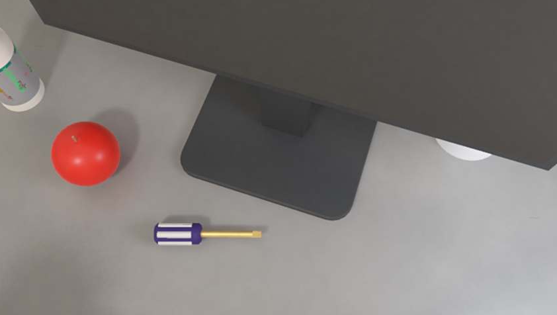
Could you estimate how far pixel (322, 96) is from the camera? 0.546 m
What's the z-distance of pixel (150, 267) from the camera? 0.614 m
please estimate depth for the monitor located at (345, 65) 0.485 m
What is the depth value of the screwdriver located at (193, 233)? 0.605 m
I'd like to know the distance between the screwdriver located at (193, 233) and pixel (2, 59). 0.295 m
